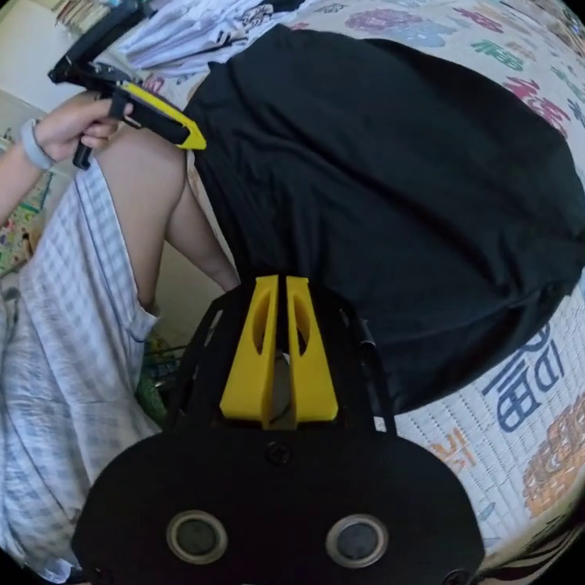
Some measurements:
The spot at 122,391 has a depth from the camera of 200mm.
When the spot at 356,400 and the spot at 440,436 are compared by distance to the camera, the closer is the spot at 356,400.
The distance of the spot at 129,356 from the spot at 356,400 is about 301mm.
From the viewpoint of this photo, the spot at 129,356 is 241mm away.
The spot at 137,324 appears at a camera distance of 253mm.
